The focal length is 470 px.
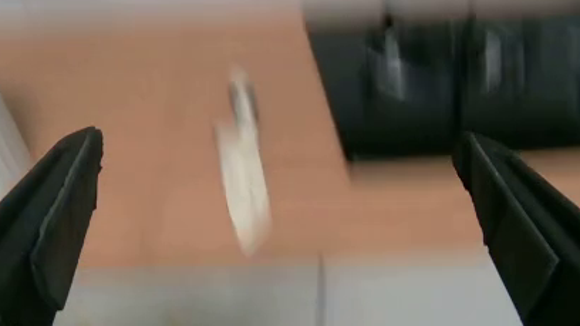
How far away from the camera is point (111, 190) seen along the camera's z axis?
47.9cm

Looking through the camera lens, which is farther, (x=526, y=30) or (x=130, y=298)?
(x=526, y=30)

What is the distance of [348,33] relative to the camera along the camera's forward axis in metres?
0.766

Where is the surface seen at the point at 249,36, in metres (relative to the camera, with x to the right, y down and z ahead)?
(-0.071, -0.214, 0.781)

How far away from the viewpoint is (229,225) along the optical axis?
1.453 ft

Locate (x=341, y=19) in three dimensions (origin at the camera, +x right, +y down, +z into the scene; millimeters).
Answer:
(88, -253, 827)

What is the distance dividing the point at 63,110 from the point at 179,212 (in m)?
0.271

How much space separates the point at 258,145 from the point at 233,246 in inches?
5.23

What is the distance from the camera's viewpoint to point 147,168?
0.507 meters

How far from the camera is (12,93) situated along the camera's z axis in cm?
62.6

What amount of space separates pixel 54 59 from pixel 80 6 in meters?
0.219

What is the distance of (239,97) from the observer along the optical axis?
61.2 cm

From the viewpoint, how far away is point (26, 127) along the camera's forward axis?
566mm

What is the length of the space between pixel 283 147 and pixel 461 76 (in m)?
0.286

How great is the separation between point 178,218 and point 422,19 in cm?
56.8

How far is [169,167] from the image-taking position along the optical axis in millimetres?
510

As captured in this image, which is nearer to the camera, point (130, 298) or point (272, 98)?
point (130, 298)

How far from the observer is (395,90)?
631 mm

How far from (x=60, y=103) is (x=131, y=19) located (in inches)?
11.11

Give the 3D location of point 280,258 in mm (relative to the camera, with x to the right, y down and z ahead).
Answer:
(-10, 87, 429)

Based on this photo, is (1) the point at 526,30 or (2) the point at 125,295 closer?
(2) the point at 125,295
